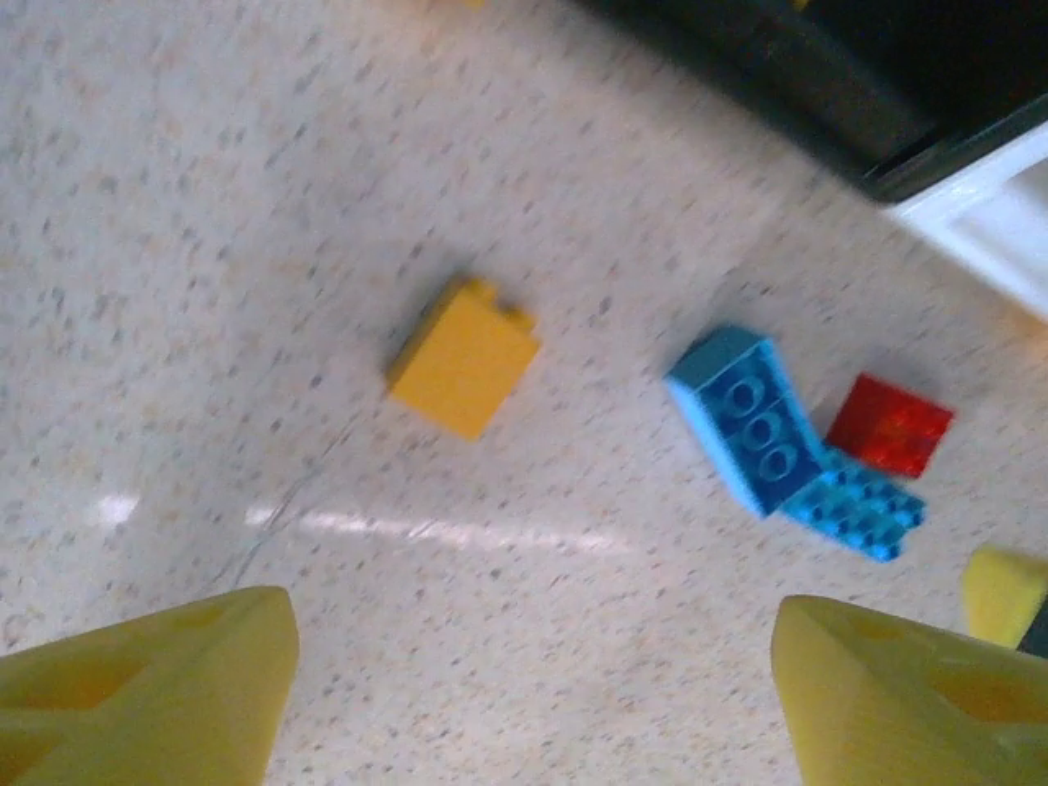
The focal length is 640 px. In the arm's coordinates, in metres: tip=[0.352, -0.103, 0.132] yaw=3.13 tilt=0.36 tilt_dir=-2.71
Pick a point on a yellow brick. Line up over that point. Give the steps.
Yellow brick: pixel (464, 356)
Spot straight below the gripper: (420, 399)
Error right in the image ≈ 0.013 m
Error up in the image ≈ 0.013 m
Image right, in the arm's axes = (cos(yaw), sin(yaw)) = (cos(3.13), sin(3.13)) = (-1.000, 0.012)
Image up, in the arm's axes = (-sin(yaw), cos(yaw)) = (-0.012, -1.000)
Move = error right · image right + error up · image up = 0.013 · (-1.000, 0.012) + 0.013 · (-0.012, -1.000) = (-0.013, -0.013) m
New position = tip + move = (0.352, -0.103) + (-0.013, -0.013) = (0.339, -0.116) m
Length of the move = √((-0.013)² + (-0.013)²) = 0.018 m
Lined up before moving (within 0.02 m)? 0.018 < 0.02, so yes
